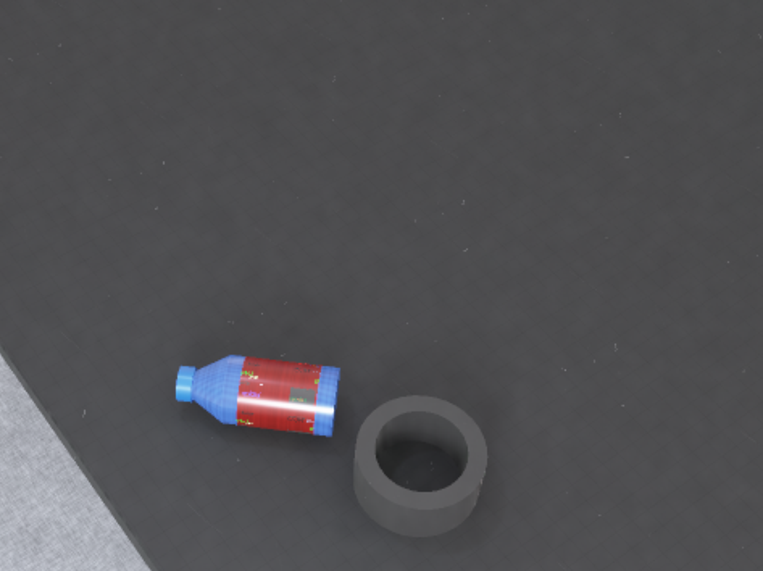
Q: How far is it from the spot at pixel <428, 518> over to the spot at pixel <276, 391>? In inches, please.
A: 6.4 in.
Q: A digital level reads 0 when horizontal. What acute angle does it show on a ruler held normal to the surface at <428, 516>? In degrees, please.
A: 1 deg.
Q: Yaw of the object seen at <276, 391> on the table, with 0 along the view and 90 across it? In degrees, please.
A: 89 deg.
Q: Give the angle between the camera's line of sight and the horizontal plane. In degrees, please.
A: 52 deg.
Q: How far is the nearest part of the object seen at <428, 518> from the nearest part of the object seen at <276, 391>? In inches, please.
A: 1.0 in.
